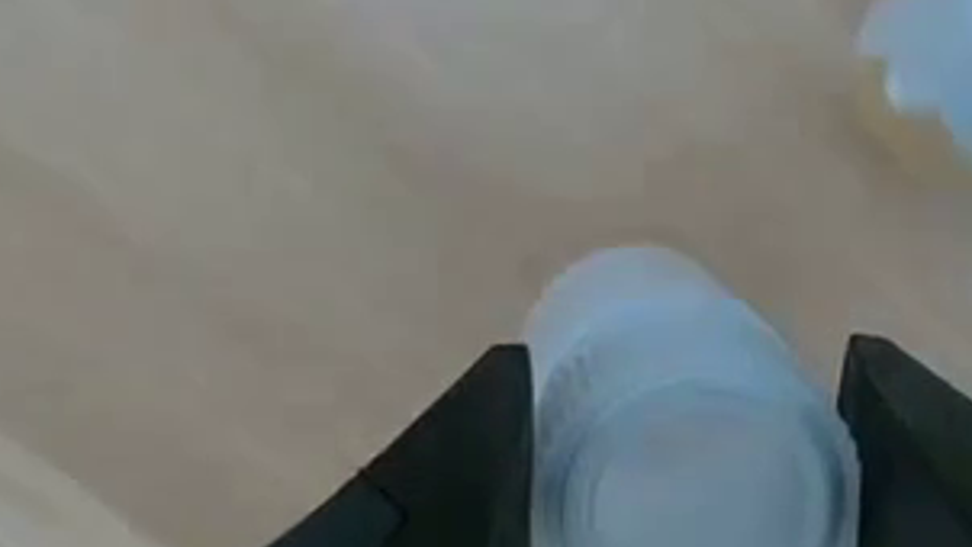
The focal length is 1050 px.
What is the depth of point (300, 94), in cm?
15.6
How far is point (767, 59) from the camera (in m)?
0.156
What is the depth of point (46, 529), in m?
0.314
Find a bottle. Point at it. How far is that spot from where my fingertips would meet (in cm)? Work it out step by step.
Where the fingertips would meet: at (655, 404), depth ≈ 10.9 cm
Bottle: at (687, 506), depth ≈ 8.8 cm
Forward = object depth - fingertip depth = 8.8 - 10.9 = -2.1 cm
Right of the fingertips ≈ 0.1 cm
Down from the fingertips ≈ 0.5 cm
Distance = √(forward² + right² + down²) = √((-2.1)² + 0.1² + 0.5²) = 2.2 cm
